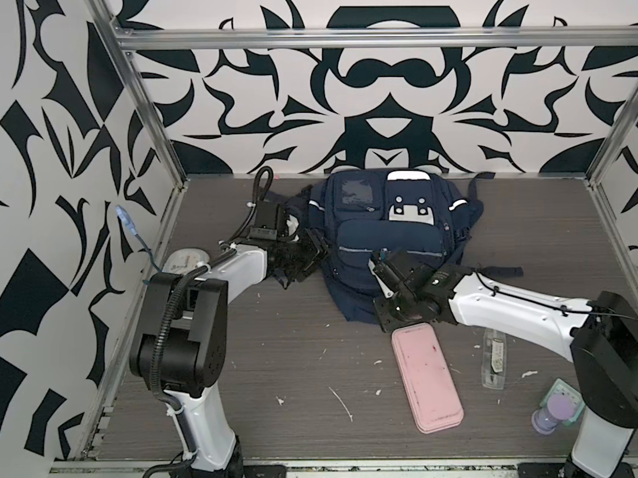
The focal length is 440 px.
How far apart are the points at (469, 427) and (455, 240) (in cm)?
40.6
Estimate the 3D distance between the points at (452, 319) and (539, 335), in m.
0.133
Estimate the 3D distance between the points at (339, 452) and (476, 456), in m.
0.248
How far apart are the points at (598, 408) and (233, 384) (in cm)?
66.4
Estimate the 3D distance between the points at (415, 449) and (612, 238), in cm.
77.1
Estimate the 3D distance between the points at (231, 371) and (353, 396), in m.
0.255
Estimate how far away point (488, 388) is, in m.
0.869
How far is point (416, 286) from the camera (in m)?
0.693
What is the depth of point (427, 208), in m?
1.109
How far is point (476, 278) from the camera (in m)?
0.624
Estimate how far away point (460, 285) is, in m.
0.627
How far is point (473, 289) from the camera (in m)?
0.608
